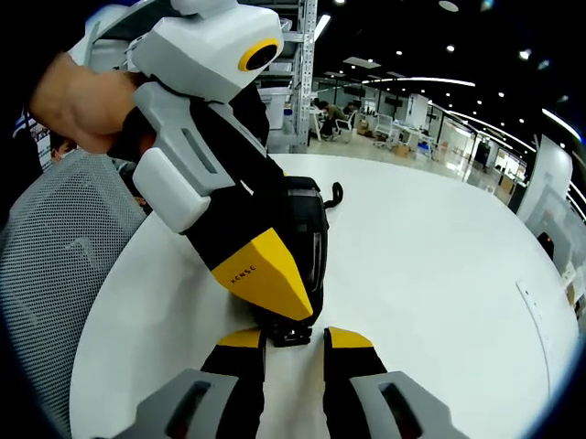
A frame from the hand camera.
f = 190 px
[INFO] the surface at 246,322 vs the surface at 398,202 farther: the surface at 398,202
[INFO] the surface at 286,365 camera distance: 10.5 centimetres
[INFO] the surface at 286,365 to the surface at 189,260 straight line: 13.9 centimetres
[INFO] the surface at 439,152 z distance from camera: 351.2 centimetres
[INFO] the surface at 413,350 z distance from camera: 10.8 centimetres
[INFO] lens-to-surface at 189,260 distance: 17.8 centimetres
